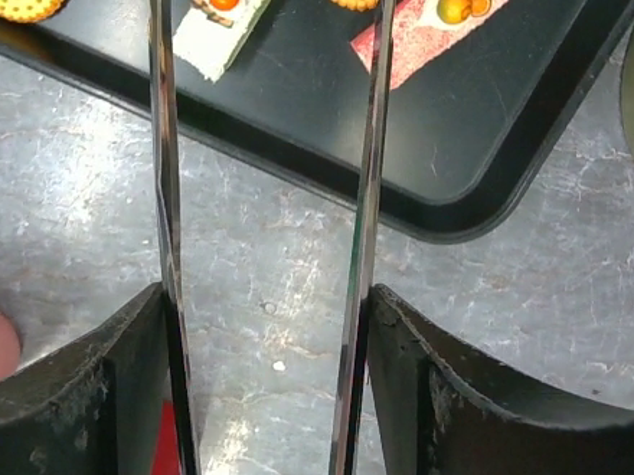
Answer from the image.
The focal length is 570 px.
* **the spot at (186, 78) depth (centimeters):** 28.9
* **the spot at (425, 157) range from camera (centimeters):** 30.8
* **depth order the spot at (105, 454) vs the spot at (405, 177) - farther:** spot at (405, 177)
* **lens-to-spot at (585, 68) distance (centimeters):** 27.3
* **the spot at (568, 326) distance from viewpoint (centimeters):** 34.9
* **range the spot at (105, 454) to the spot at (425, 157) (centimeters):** 25.1
